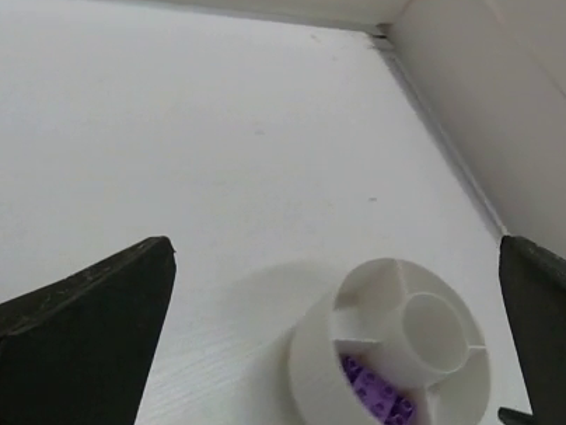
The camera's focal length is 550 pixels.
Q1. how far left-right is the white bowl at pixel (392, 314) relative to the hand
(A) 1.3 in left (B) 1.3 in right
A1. B

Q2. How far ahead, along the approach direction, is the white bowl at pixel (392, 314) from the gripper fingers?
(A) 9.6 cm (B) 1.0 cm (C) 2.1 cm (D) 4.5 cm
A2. A

